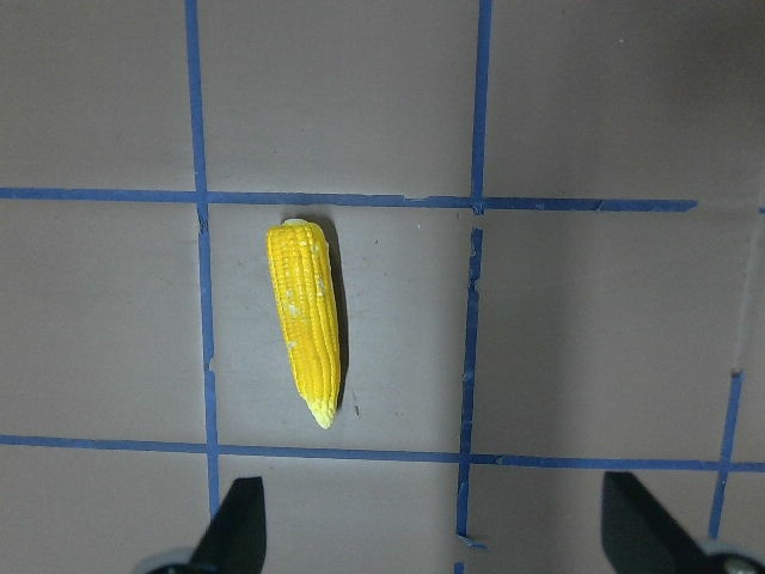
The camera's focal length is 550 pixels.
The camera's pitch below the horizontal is 78 deg.
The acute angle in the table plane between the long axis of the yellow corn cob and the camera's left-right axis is 83 deg.
